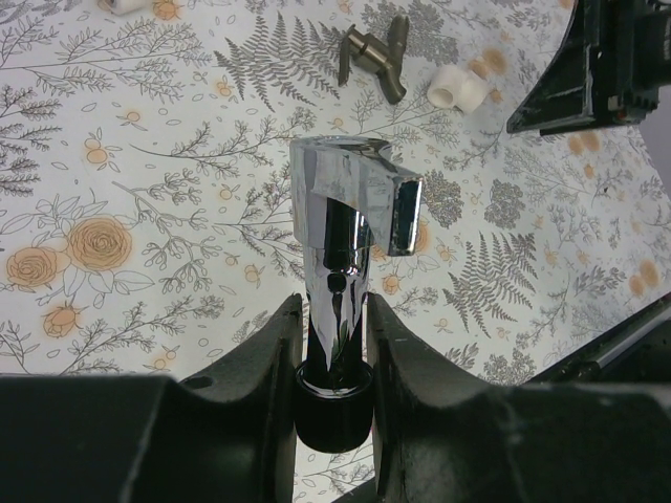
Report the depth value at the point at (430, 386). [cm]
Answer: The camera is 7.1 cm from the point at (430, 386).
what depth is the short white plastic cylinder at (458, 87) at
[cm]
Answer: I'd estimate 45.2 cm.
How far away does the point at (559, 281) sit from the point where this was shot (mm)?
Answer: Roughly 474 mm.
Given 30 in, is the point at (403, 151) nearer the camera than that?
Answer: yes
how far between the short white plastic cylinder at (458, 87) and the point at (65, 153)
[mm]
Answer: That's roughly 381 mm.
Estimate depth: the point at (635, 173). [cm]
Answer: The camera is 60.4 cm from the point at (635, 173).
